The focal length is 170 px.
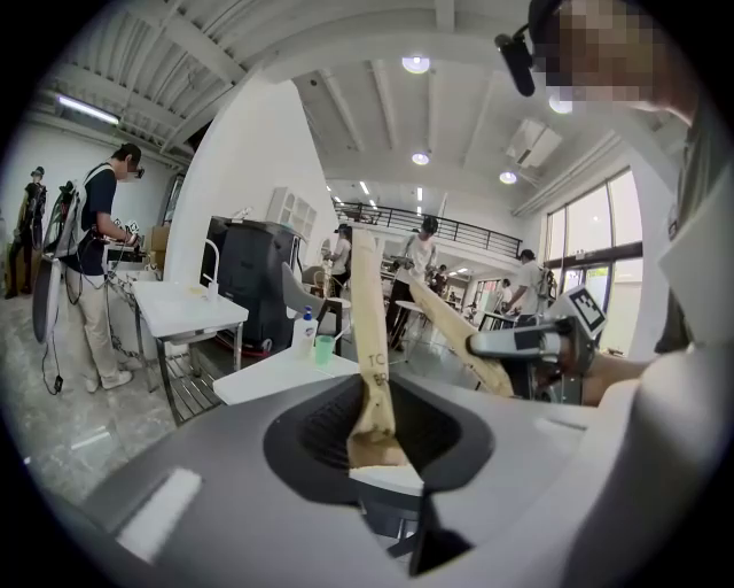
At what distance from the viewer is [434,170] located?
196.86 inches

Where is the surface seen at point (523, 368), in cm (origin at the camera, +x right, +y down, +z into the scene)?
(18.0, 9.2, 15.7)

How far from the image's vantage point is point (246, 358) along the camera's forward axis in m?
1.08

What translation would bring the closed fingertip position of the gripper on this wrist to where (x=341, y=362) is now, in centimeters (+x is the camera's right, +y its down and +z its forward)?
(-13.0, 22.3, 52.4)

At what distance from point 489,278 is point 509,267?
2.861ft

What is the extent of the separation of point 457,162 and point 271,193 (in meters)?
5.79

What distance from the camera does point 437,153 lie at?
14.999 feet

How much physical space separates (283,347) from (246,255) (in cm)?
87.2

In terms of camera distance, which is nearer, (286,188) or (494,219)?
(286,188)

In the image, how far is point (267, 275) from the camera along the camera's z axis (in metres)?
1.16

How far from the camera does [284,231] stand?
4.037 ft

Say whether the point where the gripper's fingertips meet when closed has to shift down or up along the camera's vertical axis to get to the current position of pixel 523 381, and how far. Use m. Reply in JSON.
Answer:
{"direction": "down", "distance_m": 0.057}

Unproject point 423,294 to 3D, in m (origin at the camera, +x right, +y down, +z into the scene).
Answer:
(0.068, 0.004, 0.222)

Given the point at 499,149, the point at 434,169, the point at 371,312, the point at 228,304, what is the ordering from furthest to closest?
the point at 434,169 → the point at 499,149 → the point at 228,304 → the point at 371,312

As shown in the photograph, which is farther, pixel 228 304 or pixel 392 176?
pixel 392 176

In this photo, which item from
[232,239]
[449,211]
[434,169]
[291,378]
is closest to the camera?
[291,378]

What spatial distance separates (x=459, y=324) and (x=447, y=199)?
6834mm

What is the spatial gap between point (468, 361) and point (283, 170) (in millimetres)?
3338

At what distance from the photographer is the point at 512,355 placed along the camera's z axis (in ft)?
0.46

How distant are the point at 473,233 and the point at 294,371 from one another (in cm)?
669.6

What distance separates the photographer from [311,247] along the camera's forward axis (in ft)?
11.57

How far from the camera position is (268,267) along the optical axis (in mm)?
1155

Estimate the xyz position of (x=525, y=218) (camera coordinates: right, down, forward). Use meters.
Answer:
(5.683, -2.690, 4.859)

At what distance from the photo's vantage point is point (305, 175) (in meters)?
2.84

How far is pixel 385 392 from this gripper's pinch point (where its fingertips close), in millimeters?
14

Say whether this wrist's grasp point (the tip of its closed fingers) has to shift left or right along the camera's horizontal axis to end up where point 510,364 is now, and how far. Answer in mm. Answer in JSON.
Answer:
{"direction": "right", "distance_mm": 149}

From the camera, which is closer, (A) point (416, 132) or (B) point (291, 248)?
(B) point (291, 248)
